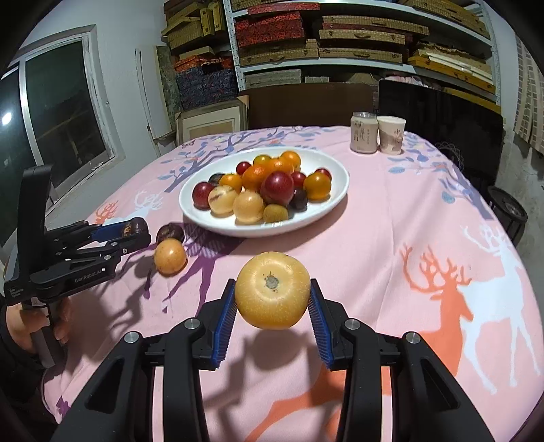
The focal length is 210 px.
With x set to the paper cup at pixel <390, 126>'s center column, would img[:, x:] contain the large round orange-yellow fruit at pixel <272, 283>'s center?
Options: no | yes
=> no
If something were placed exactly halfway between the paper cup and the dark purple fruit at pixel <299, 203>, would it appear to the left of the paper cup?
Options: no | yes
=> yes
